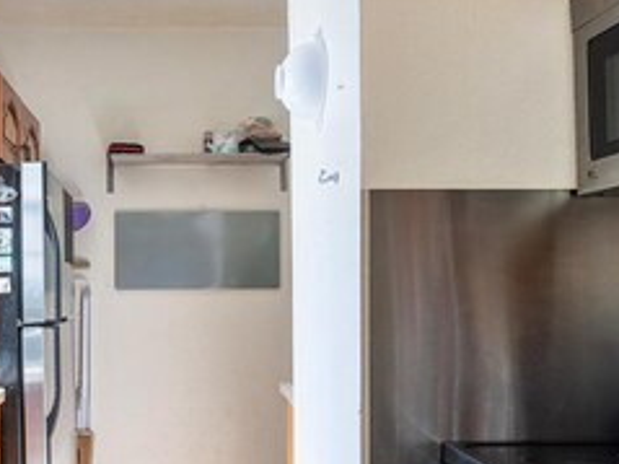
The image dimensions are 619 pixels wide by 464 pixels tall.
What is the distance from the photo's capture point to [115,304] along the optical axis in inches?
140

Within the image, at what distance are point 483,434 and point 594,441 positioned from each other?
0.22 metres

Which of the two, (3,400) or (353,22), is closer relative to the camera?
(353,22)

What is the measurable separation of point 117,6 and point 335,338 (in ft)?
7.30

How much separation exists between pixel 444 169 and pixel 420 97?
150 millimetres

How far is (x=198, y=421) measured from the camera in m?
3.60

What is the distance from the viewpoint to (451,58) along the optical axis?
165 cm

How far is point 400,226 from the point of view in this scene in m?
1.60

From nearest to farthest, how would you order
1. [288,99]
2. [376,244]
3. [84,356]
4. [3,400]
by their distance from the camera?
1. [376,244]
2. [288,99]
3. [3,400]
4. [84,356]

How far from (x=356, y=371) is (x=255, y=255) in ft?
7.02

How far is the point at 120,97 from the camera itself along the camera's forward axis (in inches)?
143

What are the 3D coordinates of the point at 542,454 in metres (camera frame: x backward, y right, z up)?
(-1.51, 0.42, -0.42)

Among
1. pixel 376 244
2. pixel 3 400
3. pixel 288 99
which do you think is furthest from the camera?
pixel 3 400

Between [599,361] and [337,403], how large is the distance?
1.72 feet

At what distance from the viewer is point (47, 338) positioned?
2611 mm

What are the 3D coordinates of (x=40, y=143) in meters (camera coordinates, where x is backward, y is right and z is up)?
(-3.46, -1.24, 0.40)

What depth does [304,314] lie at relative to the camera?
217 centimetres

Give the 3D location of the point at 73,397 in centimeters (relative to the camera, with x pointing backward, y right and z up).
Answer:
(-300, -96, -67)

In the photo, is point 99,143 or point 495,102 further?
point 99,143

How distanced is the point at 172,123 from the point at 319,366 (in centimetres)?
204

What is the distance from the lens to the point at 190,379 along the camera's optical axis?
3604 millimetres

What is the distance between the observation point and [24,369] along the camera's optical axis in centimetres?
250

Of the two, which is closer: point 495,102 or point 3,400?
point 495,102
